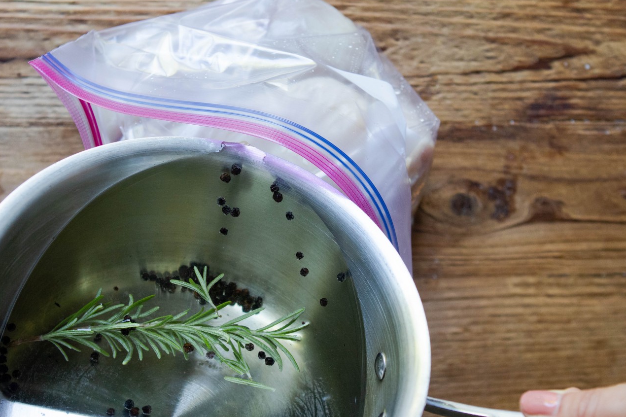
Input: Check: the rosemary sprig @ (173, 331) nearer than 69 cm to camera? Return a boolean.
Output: true
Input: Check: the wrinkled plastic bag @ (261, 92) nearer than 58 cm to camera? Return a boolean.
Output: true
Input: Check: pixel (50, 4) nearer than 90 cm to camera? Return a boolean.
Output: true
